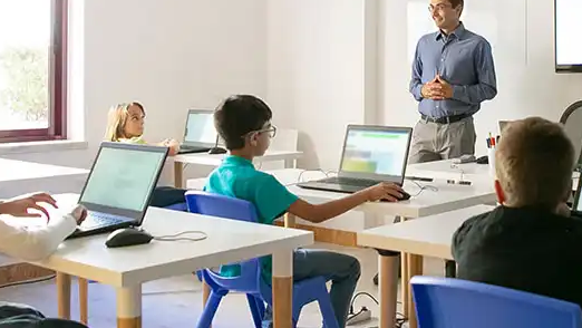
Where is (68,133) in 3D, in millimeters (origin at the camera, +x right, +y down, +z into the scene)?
(-1367, -187, 5593)

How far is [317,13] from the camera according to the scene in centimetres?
633

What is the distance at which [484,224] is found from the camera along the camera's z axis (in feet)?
5.85

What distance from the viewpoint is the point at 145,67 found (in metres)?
5.84

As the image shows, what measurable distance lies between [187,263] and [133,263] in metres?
0.13

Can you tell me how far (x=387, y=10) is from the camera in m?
6.03

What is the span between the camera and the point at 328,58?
20.6ft

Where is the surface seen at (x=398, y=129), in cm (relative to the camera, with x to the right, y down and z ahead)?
(42, -13, 345)

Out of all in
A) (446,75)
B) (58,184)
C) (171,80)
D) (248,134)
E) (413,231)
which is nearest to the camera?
(413,231)

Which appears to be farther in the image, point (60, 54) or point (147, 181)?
point (60, 54)

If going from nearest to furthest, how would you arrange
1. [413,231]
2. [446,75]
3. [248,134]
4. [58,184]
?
[413,231]
[248,134]
[58,184]
[446,75]

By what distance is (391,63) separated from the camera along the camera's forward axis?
602cm

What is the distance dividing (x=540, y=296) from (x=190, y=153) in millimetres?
3972

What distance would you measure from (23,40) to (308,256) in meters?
3.11

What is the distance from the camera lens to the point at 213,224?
2547 millimetres

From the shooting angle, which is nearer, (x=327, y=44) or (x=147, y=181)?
(x=147, y=181)

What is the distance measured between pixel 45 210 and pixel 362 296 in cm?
243

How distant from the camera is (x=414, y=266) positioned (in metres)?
3.22

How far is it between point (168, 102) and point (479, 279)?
445cm

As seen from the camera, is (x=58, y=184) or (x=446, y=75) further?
(x=446, y=75)

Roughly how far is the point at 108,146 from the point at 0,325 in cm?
74

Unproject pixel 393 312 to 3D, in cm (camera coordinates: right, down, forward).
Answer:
(27, 39, 235)

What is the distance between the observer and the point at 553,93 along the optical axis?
5.18 metres
